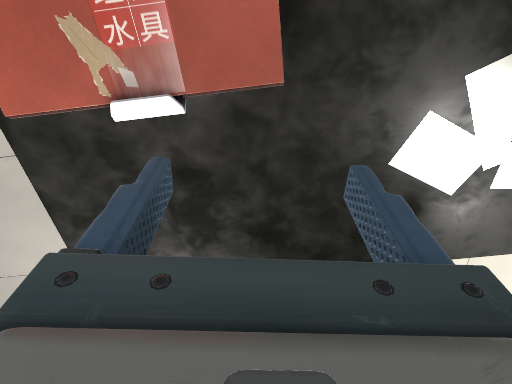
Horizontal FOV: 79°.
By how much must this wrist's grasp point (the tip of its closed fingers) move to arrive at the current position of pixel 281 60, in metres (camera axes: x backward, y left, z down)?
(-0.048, -0.015, -0.082)

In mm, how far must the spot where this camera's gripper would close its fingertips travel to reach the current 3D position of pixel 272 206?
260

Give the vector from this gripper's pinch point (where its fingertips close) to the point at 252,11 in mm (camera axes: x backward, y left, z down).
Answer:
(-33, 4, -106)

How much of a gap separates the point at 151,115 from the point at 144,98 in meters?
0.017

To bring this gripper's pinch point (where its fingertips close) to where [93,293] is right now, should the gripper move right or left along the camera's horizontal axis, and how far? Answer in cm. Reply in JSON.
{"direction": "left", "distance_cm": 3.6}

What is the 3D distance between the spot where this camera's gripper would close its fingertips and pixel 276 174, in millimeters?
235

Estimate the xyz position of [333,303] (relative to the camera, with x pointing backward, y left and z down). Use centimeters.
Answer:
(-6.7, -1.7, 2.4)

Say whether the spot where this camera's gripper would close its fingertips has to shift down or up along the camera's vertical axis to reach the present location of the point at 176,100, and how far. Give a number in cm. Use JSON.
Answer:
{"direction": "up", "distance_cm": 5.7}

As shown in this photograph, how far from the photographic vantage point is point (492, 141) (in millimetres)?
375

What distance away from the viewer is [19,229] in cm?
137.2

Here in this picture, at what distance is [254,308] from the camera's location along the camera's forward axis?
2.55 inches

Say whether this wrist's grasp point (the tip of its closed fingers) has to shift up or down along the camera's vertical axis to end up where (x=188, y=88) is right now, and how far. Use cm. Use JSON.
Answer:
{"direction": "up", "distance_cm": 6.6}

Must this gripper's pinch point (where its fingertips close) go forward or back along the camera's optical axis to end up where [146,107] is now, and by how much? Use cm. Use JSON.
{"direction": "forward", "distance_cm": 5.9}

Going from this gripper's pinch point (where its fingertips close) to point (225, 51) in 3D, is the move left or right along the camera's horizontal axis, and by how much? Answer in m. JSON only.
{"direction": "left", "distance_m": 0.022}

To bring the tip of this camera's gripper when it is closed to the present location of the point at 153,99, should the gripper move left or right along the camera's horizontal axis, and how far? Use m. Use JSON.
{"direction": "left", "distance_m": 0.073}

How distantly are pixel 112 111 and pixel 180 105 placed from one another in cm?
4.9

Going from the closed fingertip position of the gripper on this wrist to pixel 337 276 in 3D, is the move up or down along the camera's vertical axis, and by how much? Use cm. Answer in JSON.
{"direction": "down", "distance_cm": 2.7}

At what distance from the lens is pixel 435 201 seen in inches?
16.54

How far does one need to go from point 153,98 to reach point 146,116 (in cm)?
2.0

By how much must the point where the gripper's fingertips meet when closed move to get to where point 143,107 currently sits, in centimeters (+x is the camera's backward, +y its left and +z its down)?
(-5.9, 8.2, -5.3)
